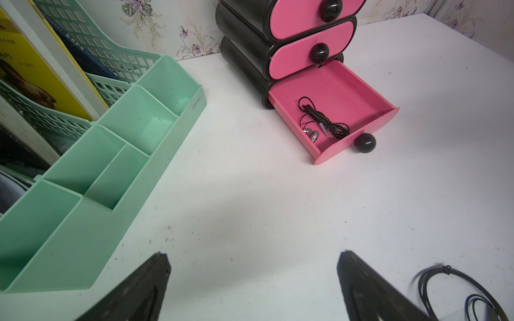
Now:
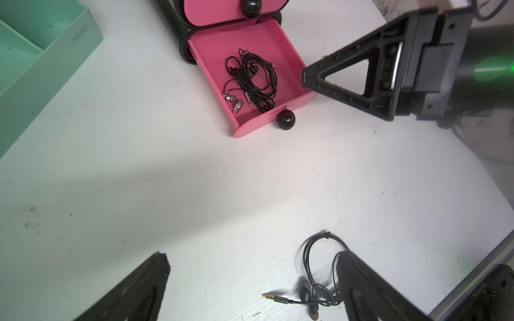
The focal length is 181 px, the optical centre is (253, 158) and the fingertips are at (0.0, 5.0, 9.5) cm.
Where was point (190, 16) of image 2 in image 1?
[272, 73]
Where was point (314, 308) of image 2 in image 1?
out of view
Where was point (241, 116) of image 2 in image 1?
[319, 144]
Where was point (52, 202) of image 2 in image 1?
[181, 223]
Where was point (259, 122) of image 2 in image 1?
[338, 147]
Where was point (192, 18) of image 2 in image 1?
[273, 74]
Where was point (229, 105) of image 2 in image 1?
[308, 136]
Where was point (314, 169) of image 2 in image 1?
[407, 192]
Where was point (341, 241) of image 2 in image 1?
[472, 280]
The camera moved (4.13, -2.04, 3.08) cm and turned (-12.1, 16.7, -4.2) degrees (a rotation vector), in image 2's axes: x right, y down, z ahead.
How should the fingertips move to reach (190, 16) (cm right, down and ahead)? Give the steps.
Same point in image 1: (272, 73)
Lens distortion: small
With the camera's turn undone = (272, 73) rotated by (12.1, -16.7, 4.2) degrees = (226, 19)
Disparity in x = 226 − 190 = 36 px
Pixels from centre = 226 − 253 = -27 px
Depth = (focal length × move right − pixels from centre × move ahead) / disparity = (181 × 4.13 − (-27) × 3.08) / 36 = (747.53 − (-83.16)) / 36 = 830.69 / 36 = 23.1 cm
Right of the camera ≈ -8.1 cm
Down from the camera ≈ -17.1 cm
Offset = (right, down, depth) − fingertips = (-8.1, -17.1, 23.1) − (0.0, 5.0, 9.5) = (-8.1, -22.1, 13.6) cm
Is that point where the fingertips would close? no
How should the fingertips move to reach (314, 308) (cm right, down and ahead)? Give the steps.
Same point in image 1: out of view, so can't triangulate
Estimated depth ≈ 22.1 cm
Right of the camera ≈ 7.5 cm
Down from the camera ≈ 17.3 cm
Offset = (right, down, depth) − fingertips = (7.5, 17.3, 22.1) − (0.0, 5.0, 9.5) = (7.5, 12.3, 12.6) cm
Is that point where the fingertips would close? no
